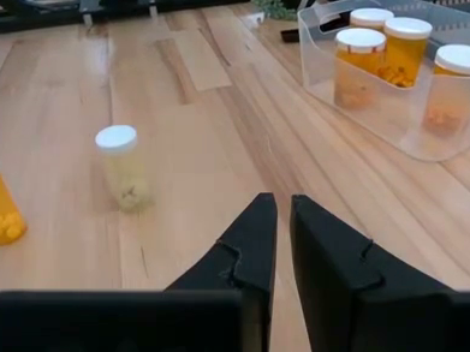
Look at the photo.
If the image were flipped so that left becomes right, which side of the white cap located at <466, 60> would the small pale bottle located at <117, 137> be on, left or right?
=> right
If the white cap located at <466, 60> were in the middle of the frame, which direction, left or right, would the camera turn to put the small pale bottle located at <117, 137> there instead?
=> left
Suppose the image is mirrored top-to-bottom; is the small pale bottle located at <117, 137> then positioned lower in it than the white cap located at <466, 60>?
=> no
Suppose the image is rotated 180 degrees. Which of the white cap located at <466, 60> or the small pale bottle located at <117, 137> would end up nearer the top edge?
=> the small pale bottle
